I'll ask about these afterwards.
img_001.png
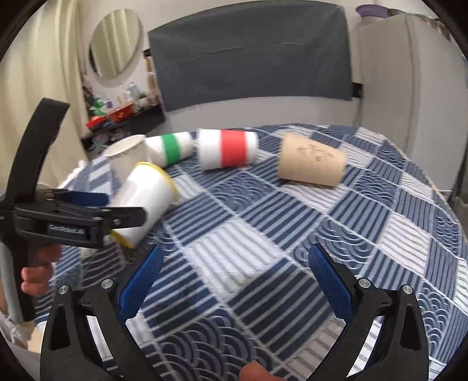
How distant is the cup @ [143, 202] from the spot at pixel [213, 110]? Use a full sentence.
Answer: A string stretched from the spot at pixel [213, 110] to the cup @ [143, 202] would measure 95.4 cm.
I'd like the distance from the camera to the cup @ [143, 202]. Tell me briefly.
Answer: The depth of the cup @ [143, 202] is 18.2 cm.
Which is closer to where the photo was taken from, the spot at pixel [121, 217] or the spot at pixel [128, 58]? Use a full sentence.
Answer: When the spot at pixel [121, 217] and the spot at pixel [128, 58] are compared by distance to the camera, the closer is the spot at pixel [121, 217].
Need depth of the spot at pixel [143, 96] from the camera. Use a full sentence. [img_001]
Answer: In camera coordinates, the spot at pixel [143, 96] has a depth of 96.4 cm.
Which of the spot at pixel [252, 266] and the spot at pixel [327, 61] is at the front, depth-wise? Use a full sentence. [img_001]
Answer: Weighing the spot at pixel [252, 266] against the spot at pixel [327, 61] for camera distance, the nearer is the spot at pixel [252, 266].
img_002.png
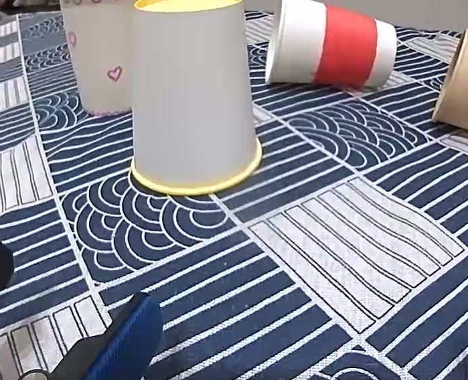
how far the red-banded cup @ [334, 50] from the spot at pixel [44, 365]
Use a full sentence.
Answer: The distance of the red-banded cup @ [334, 50] from the spot at pixel [44, 365] is about 25.6 cm.
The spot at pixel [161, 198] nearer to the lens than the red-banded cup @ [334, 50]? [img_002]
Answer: Yes
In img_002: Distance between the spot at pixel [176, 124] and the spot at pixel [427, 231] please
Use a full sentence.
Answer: The Euclidean distance from the spot at pixel [176, 124] to the spot at pixel [427, 231] measures 12.9 cm.
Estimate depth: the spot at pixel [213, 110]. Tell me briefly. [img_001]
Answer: The depth of the spot at pixel [213, 110] is 98.6 cm.
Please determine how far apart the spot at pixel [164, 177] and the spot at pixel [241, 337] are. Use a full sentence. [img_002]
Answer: The estimated distance from the spot at pixel [241, 337] to the spot at pixel [164, 177] is 9.5 cm.
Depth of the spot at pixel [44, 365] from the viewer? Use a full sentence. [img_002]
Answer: The estimated depth of the spot at pixel [44, 365] from the camera is 13.3 cm.
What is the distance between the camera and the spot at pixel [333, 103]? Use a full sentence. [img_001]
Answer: Relative to the camera, the spot at pixel [333, 103] sits at a depth of 79.3 cm.
